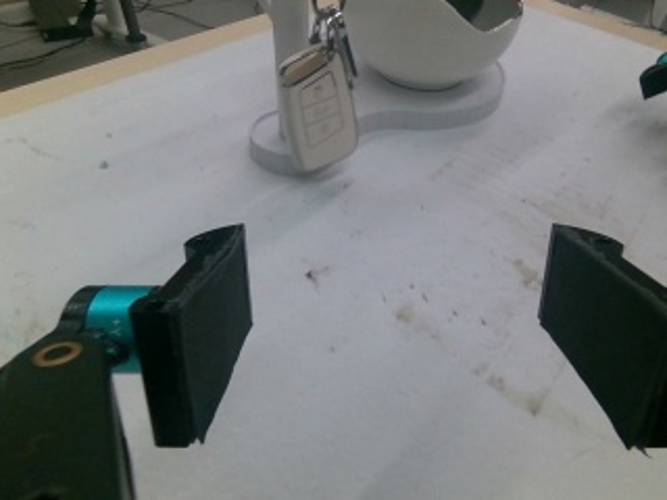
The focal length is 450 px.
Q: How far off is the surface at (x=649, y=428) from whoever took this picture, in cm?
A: ~7.3 centimetres.
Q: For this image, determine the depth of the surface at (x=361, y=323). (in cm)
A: ~21.3 centimetres.
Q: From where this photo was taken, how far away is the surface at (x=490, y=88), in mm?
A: ~355 millimetres.
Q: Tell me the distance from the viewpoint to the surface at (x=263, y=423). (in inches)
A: ~7.1 inches.
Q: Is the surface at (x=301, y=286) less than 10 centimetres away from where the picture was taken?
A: No.
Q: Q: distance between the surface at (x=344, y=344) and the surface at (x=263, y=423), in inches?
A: ~1.9 inches.
